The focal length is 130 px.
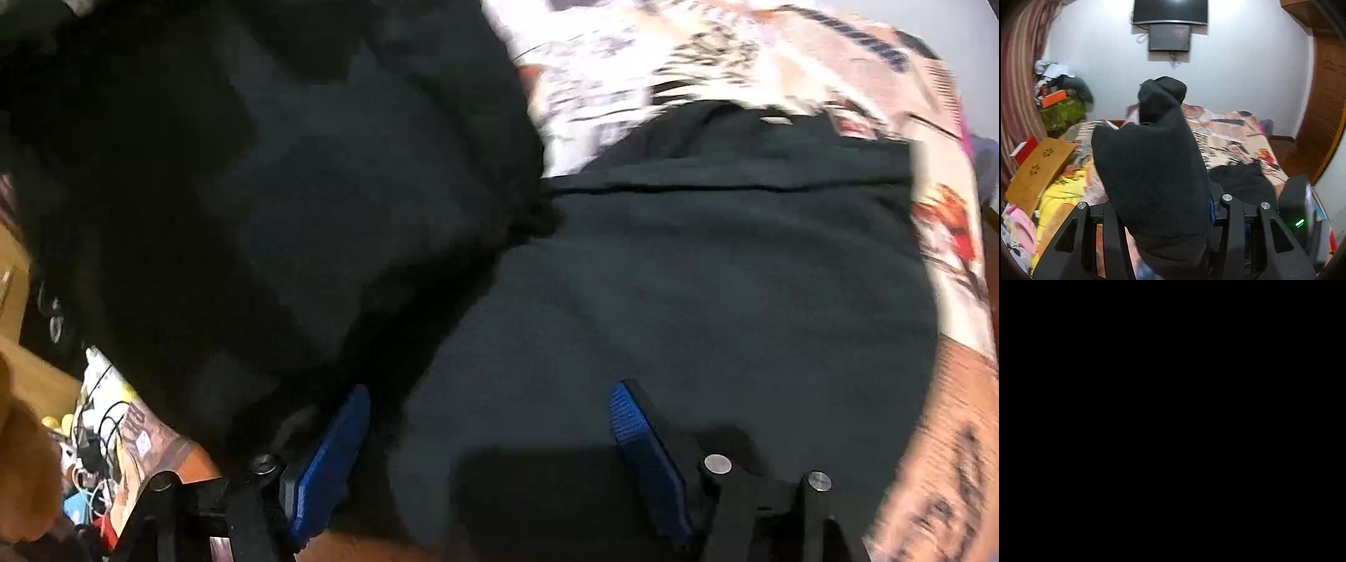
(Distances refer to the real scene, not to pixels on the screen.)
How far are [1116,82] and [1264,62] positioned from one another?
167.5cm

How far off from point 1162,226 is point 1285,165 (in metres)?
1.71

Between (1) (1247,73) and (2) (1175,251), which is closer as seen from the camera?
(2) (1175,251)

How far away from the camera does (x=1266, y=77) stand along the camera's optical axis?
3.736ft

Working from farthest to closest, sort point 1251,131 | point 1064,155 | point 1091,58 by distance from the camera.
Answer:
point 1091,58 > point 1251,131 > point 1064,155

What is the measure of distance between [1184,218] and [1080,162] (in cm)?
68.9

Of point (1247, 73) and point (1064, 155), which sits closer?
point (1064, 155)

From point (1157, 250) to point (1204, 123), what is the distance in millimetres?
603

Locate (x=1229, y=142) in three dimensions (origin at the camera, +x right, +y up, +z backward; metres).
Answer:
(0.248, -0.018, -0.555)

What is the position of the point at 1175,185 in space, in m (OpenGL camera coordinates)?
(0.001, -0.026, -0.072)

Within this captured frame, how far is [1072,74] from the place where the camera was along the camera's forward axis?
0.95 m

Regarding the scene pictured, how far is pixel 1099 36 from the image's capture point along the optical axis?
0.93 m

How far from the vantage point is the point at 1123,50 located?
1048 millimetres

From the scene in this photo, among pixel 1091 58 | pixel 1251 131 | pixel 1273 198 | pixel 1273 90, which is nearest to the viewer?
pixel 1273 198

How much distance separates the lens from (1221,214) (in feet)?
0.23

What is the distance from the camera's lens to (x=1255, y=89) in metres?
1.24

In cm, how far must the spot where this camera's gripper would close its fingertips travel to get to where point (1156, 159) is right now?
6.5

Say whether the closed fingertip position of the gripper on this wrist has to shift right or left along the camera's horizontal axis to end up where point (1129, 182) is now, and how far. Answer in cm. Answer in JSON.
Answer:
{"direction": "left", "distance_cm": 2.4}

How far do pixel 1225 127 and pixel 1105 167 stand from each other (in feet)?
2.01

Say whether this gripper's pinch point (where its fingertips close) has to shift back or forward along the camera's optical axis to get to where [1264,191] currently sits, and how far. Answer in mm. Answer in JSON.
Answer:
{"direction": "forward", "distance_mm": 103}

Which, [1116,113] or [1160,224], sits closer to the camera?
[1160,224]

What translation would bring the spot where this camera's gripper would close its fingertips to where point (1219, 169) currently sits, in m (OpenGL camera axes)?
(0.113, -0.041, -0.178)

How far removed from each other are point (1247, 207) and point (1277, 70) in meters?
1.78

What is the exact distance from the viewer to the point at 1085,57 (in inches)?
40.64

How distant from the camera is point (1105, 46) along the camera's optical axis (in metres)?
1.00

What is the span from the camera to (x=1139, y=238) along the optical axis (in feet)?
0.22

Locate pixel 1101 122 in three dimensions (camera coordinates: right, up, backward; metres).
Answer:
(-0.502, 0.117, -0.813)
